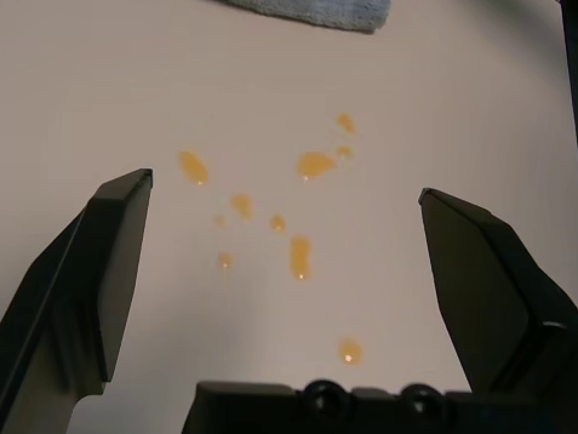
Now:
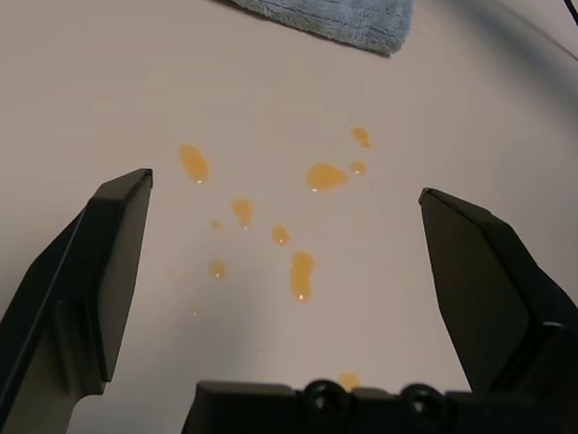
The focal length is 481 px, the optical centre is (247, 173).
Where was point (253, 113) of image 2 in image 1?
[254, 95]
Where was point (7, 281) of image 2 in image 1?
hidden
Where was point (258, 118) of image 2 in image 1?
[259, 99]
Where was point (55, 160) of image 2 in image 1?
[82, 156]
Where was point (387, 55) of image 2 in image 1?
[371, 31]
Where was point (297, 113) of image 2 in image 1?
[293, 91]
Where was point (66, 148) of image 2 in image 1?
[90, 144]
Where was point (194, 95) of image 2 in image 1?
[198, 84]
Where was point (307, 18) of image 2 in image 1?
[294, 1]
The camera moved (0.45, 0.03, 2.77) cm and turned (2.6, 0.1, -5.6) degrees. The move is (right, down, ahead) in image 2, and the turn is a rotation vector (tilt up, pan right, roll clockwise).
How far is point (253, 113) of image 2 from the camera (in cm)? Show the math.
Match in image 1: (254, 95)
Lens distortion: small
With the camera's turn undone = (254, 95) rotated by (-2.6, -0.1, 5.6) degrees = (260, 118)
Parallax in x = 260 - 253 = 7 px, too small to triangulate
Depth by eye ≈ 28.1 cm
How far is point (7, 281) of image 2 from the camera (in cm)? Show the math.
Match in image 1: hidden, so can't triangulate
Depth by eye ≈ 19.9 cm
